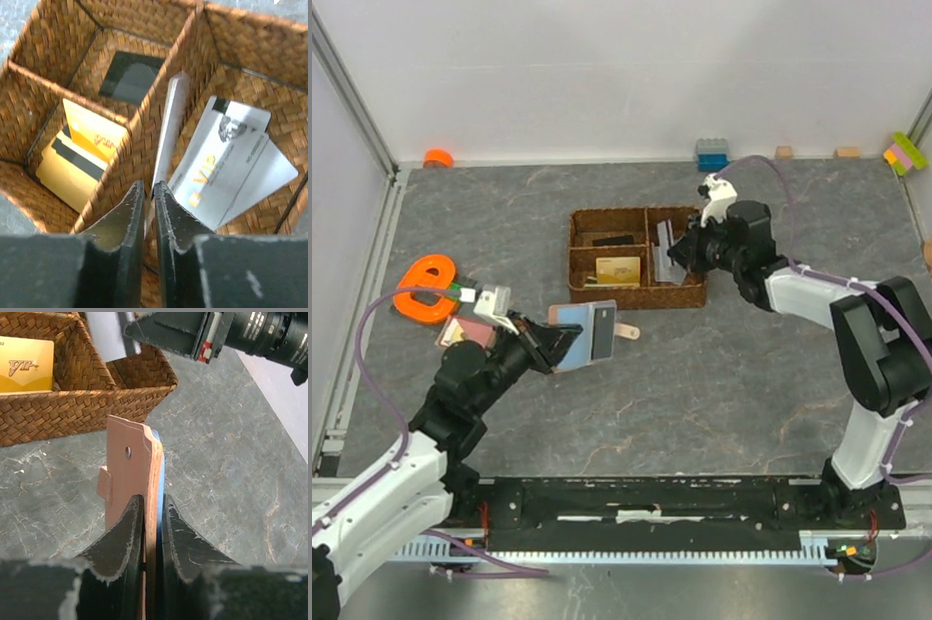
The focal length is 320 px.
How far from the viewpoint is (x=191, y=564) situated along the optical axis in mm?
73

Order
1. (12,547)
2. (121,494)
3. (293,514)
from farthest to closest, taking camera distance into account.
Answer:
1. (293,514)
2. (12,547)
3. (121,494)

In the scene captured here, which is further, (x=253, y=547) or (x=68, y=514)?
(x=253, y=547)

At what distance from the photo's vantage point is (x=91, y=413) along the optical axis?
0.322m

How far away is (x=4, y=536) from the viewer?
261 millimetres

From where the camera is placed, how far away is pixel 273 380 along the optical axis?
2.560 ft

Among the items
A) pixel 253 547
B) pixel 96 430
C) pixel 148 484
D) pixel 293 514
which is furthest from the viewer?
pixel 293 514

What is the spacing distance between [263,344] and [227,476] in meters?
0.237

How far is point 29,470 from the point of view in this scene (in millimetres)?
302

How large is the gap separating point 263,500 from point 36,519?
0.386 meters

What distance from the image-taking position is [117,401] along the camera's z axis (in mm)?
327

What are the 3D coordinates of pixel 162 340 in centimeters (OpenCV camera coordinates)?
(0.9, -13.0, 32.5)

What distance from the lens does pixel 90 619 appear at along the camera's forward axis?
0.114 feet

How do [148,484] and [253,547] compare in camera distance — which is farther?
[253,547]

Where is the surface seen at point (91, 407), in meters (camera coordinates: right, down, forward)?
(-0.061, -0.058, 0.313)

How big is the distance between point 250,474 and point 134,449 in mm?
444

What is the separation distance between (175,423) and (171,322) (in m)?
0.185

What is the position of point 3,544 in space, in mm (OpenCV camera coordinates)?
(-122, 64, 257)

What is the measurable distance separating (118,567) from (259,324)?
0.302 metres

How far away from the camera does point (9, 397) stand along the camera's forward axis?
233 millimetres

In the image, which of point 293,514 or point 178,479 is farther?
point 293,514

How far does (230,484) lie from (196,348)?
24.9 centimetres

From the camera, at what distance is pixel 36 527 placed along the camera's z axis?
280 mm
